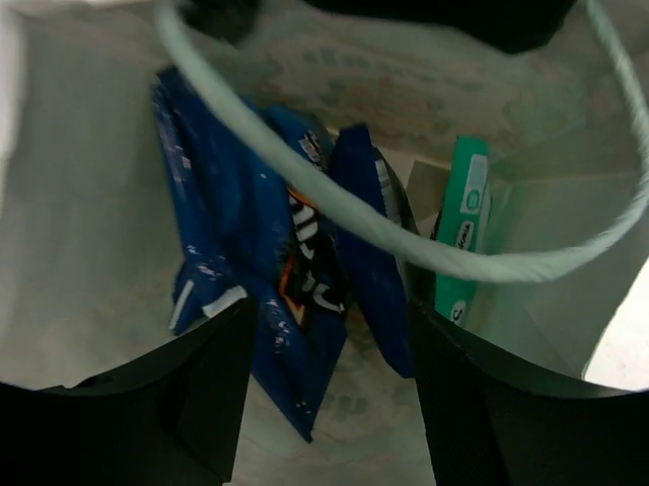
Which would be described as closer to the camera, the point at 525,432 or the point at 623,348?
the point at 525,432

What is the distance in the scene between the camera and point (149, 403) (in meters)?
0.064

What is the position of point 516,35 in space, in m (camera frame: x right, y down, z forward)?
(0.049, -0.057, 0.105)

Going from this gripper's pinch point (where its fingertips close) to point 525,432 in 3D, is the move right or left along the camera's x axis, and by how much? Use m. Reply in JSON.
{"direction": "right", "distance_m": 0.029}

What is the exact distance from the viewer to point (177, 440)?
75 mm

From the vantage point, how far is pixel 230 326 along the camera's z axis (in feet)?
0.371

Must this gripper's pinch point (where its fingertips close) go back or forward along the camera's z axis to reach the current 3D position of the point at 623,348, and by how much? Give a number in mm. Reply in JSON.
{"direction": "forward", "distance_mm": 225}

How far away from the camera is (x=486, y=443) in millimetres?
71

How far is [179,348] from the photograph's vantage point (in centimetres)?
9.3

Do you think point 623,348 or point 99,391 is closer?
point 99,391

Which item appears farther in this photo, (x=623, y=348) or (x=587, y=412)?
(x=623, y=348)

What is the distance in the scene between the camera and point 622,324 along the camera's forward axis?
380 mm

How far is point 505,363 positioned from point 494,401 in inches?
0.68

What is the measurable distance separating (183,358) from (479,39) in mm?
112

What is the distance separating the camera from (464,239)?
198mm

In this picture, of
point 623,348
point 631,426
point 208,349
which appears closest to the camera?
point 631,426

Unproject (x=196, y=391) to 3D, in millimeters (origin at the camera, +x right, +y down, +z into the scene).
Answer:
(-29, 30, 84)

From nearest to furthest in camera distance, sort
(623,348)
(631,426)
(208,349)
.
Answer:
(631,426) < (208,349) < (623,348)

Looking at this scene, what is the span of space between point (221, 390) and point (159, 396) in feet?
0.124

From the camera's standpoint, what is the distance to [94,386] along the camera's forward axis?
0.220 feet

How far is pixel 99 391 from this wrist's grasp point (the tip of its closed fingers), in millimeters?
95

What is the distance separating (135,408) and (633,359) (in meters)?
0.451

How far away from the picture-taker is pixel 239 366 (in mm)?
121

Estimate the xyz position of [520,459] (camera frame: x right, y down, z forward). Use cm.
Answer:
(2.9, 3.3, 6.1)

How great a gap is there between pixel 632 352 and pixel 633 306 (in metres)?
0.045

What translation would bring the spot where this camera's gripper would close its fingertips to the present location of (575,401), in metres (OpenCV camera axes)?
(0.029, -0.001, -0.105)

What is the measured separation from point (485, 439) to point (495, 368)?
0.57 inches
